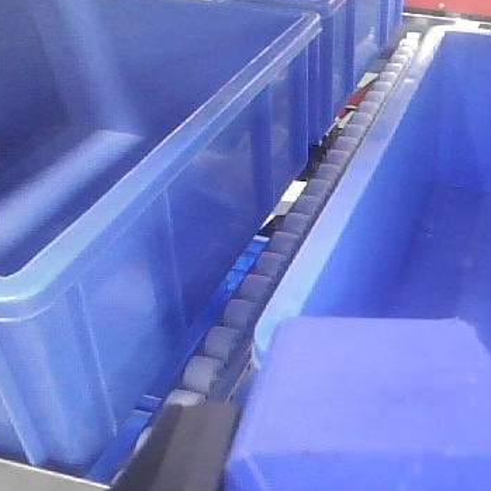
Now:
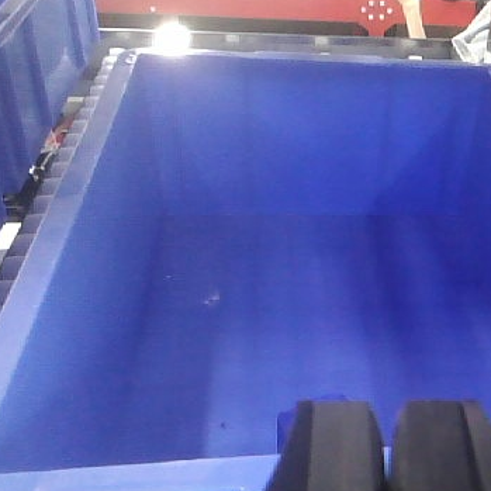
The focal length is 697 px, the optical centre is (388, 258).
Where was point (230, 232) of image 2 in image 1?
[490, 208]
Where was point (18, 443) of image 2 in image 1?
hidden
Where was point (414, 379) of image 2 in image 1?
out of view
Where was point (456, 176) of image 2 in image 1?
out of view
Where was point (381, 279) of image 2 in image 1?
out of view
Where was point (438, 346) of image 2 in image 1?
out of view
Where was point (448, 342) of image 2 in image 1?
out of view
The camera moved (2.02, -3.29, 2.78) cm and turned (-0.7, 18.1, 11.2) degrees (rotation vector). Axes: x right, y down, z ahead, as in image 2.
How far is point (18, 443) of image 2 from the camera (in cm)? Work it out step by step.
Same point in image 1: hidden, so can't triangulate
Depth ~ 31.6 cm
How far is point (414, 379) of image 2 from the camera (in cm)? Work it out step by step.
Same point in image 1: out of view, so can't triangulate
Depth ~ 55.0 cm
